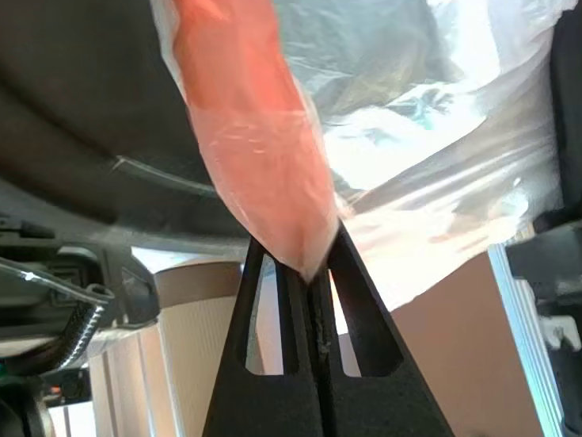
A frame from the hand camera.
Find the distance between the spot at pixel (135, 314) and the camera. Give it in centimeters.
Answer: 46.9 centimeters
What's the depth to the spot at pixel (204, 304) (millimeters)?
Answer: 1408 millimeters
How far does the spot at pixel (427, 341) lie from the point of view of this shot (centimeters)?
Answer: 112.6 centimeters
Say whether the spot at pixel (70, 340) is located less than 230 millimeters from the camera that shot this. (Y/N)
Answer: N
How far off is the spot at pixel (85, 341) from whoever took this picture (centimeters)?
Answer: 39.2 centimeters
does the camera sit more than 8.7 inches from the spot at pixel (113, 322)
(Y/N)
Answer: Y
